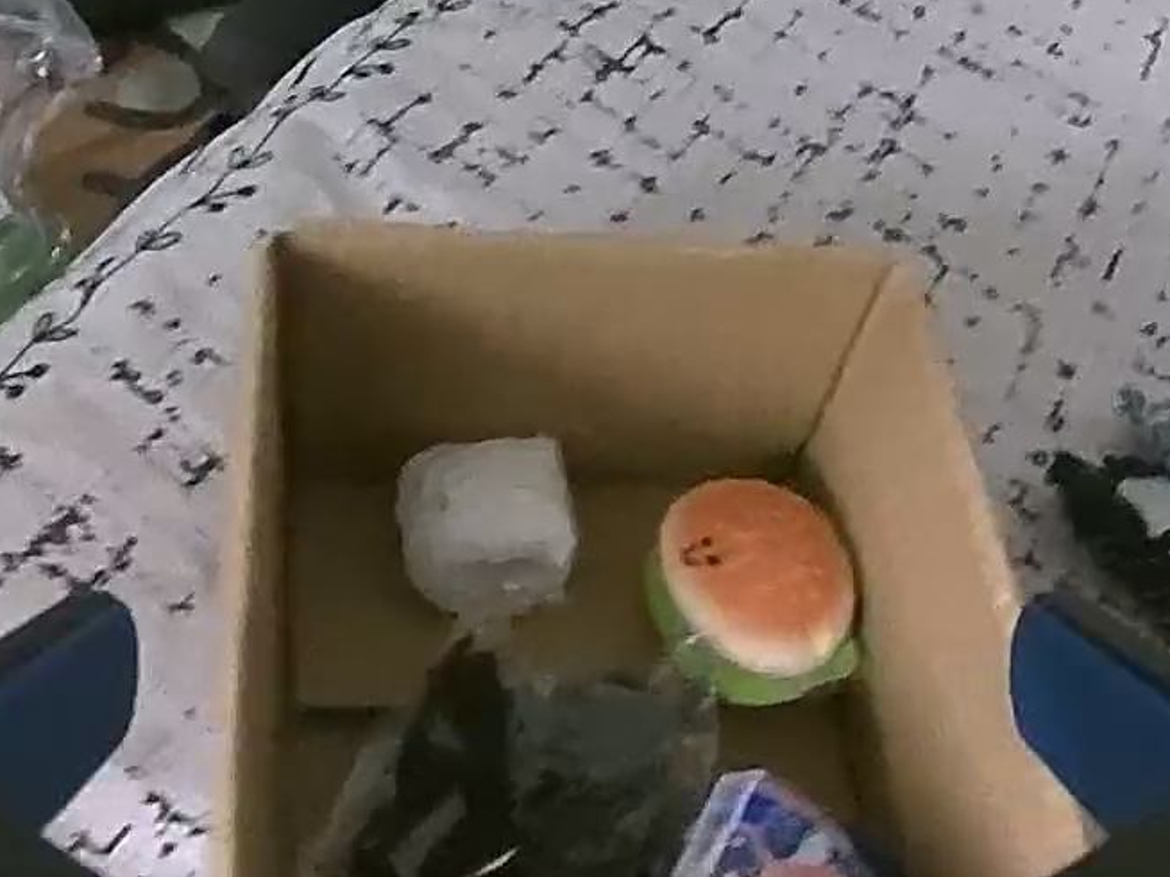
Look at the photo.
Question: In the picture, is moving to the open cardboard box @ 884,417 from the centre a move towards or away from the right edge?
Answer: towards

Question: To bring the watermelon plush into the middle of the view after focusing on the dark crinkly packet @ 544,784, should I tell the operator to pan right or left?
Answer: right

Question: Were the watermelon plush and the dark crinkly packet @ 544,784 swapped, would the camera then see the watermelon plush to the right or left of the dark crinkly packet @ 544,784?
Answer: left

